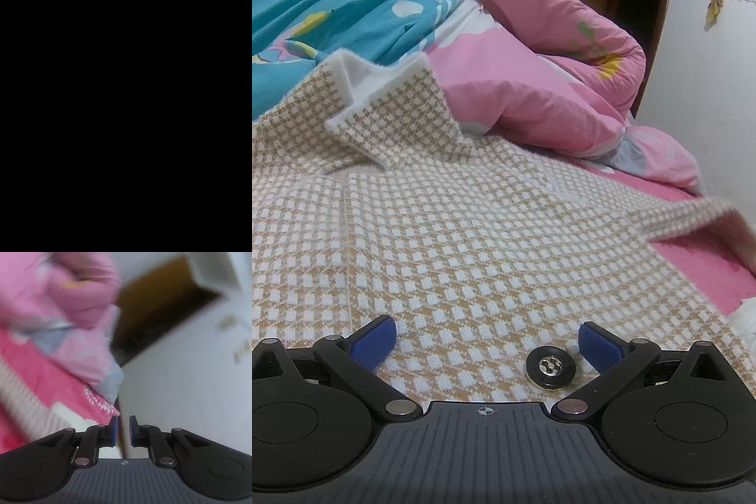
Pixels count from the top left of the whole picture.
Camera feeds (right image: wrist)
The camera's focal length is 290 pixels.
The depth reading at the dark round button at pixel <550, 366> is 14cm.
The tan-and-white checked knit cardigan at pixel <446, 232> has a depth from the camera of 21cm.
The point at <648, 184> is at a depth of 55cm.
